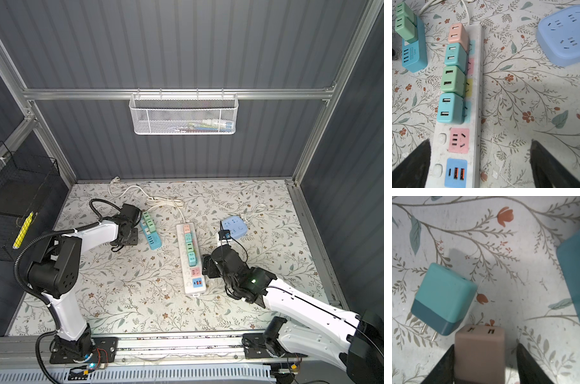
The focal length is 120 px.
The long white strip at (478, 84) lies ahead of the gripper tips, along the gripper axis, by 134 millimetres.
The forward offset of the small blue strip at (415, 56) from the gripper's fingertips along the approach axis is 221 millimetres.
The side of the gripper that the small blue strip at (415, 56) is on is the left.
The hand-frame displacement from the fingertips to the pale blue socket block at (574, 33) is 167 millimetres right, 56 millimetres up and 158 millimetres forward.
